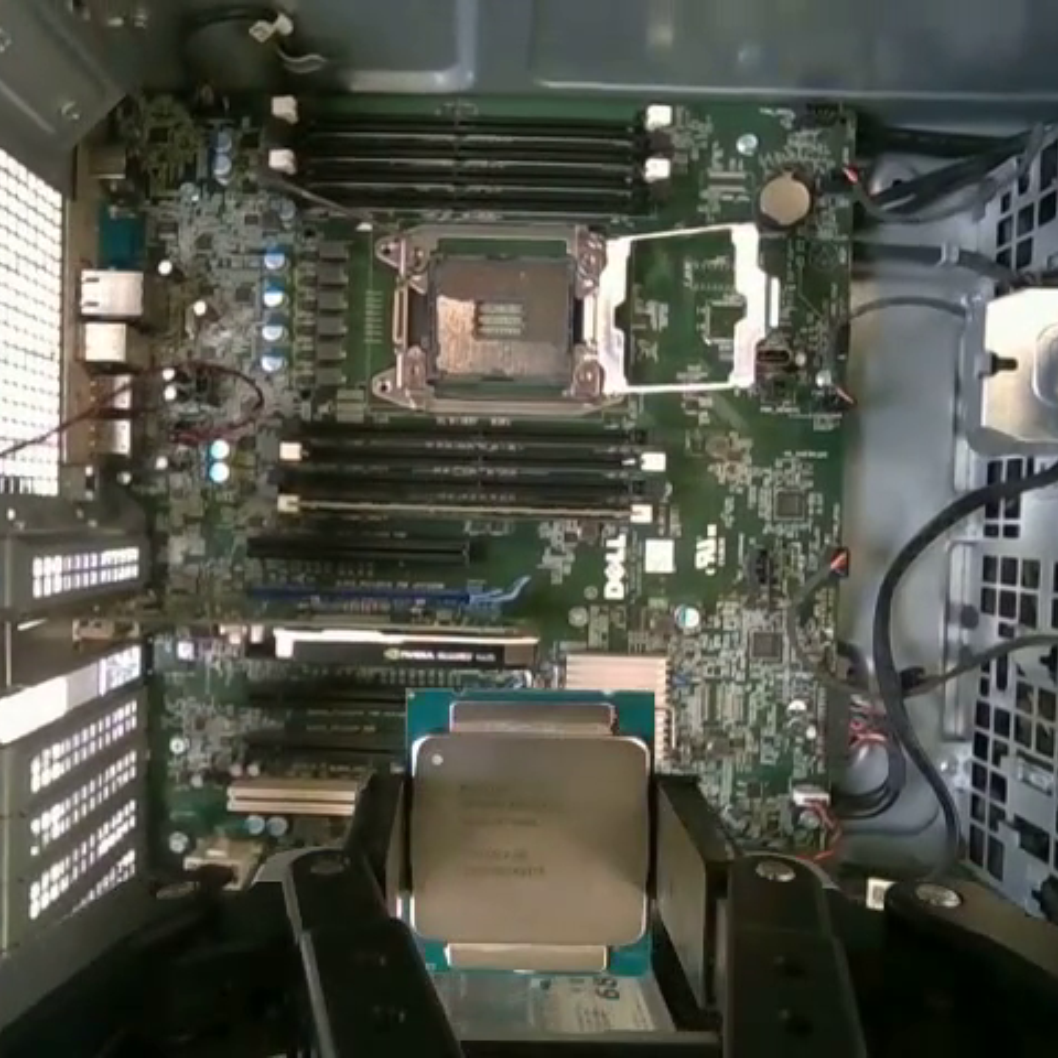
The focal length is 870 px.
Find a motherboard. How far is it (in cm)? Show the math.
Pixel: (492, 417)
Opposite edges: (131, 484), (838, 484)
Apparent size = 838 - 131 = 707 px
Real size ≈ 29.3 cm
Depth = focal length · real size / apparent size = 870 · 29.3 / 707 = 36.1 cm
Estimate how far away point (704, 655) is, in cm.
36.3
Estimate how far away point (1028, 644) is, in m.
0.328
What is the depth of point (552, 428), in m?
0.358
